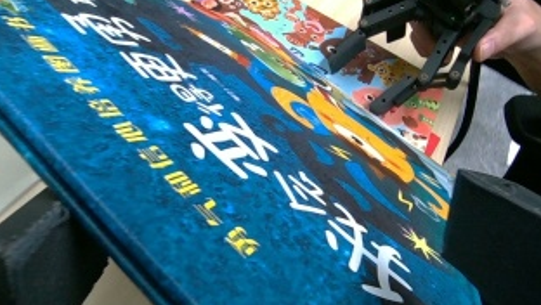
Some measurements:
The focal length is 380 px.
1. Which is more close to camera, pixel (x=338, y=33) or pixel (x=498, y=11)?
(a) pixel (x=338, y=33)
(b) pixel (x=498, y=11)
b
2. Which is more close to camera, pixel (x=474, y=77) or pixel (x=380, y=18)?
(a) pixel (x=380, y=18)
(b) pixel (x=474, y=77)
a
3. Which is more close to camera, pixel (x=373, y=92) or pixel (x=453, y=84)?
(a) pixel (x=453, y=84)
(b) pixel (x=373, y=92)
a
4. i need the depth for pixel (x=508, y=118)
(a) 28.2 cm
(b) 48.8 cm
b
